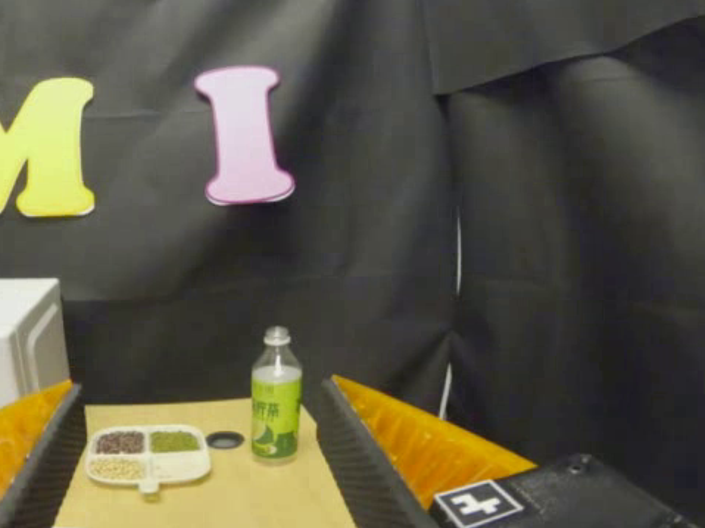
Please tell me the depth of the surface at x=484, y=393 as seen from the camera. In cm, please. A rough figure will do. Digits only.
97
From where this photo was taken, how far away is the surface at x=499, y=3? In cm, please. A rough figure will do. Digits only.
76
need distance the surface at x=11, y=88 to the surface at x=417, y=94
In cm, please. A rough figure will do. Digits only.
84
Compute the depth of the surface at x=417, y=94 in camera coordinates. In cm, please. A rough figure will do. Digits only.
97
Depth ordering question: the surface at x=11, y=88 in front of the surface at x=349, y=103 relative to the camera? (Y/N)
Y.
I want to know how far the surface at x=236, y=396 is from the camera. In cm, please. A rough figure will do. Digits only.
91
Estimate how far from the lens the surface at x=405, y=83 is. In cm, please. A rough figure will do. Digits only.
96
